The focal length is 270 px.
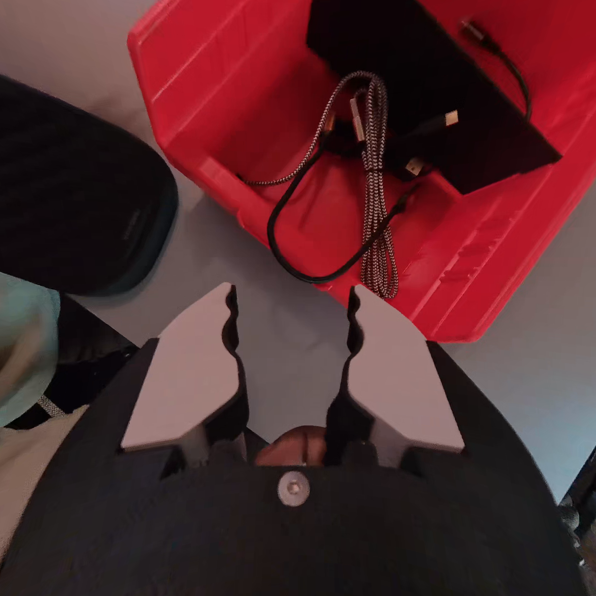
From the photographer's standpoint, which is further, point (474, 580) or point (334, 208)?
point (334, 208)

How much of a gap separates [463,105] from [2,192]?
31.4 cm

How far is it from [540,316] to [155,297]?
14.15 inches

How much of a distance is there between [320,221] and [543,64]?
0.234 m

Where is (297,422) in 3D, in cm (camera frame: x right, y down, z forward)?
(-0.1, 10.7, 23.0)

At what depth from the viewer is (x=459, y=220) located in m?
0.223

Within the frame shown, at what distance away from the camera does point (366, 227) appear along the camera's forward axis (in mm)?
214

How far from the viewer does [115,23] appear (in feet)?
0.693

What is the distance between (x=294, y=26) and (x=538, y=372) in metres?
0.364

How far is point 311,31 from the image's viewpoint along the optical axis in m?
0.202

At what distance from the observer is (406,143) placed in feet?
0.673

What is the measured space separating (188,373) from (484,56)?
361mm

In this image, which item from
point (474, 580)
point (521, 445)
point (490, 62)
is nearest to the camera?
point (474, 580)

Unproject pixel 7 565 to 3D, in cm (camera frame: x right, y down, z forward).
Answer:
(-4.7, 4.3, 4.2)

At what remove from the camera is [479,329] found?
14.7 centimetres

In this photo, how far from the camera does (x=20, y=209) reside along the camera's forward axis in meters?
0.181

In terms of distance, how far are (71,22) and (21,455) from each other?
0.321 meters

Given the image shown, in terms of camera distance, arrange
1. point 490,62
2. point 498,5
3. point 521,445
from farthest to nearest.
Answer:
point 490,62 > point 498,5 > point 521,445

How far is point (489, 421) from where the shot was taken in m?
0.068

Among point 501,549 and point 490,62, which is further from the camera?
point 490,62

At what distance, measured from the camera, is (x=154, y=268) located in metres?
0.212

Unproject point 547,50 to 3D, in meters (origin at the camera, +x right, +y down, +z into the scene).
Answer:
(0.207, -0.206, 0.232)

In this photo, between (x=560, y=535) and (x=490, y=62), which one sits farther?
(x=490, y=62)
